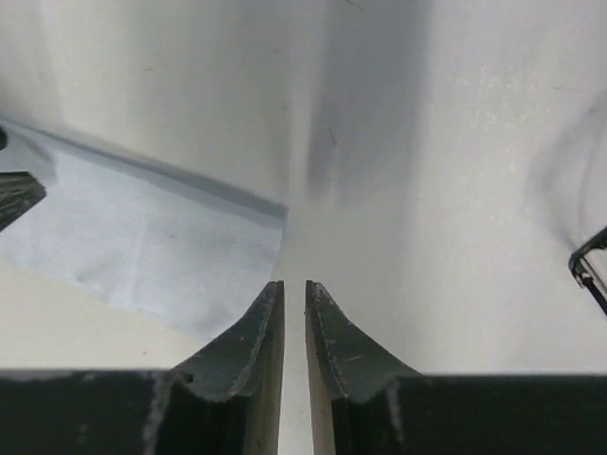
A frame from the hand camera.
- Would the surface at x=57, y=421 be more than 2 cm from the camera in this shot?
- Yes.
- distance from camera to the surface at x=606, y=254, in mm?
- 151 mm.
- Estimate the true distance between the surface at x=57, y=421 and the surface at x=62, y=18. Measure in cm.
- 17.4 cm.
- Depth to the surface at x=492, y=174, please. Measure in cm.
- 15.0 cm.
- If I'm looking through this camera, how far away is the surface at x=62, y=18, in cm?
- 16.4 cm.
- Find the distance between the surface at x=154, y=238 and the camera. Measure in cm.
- 19.0 cm.
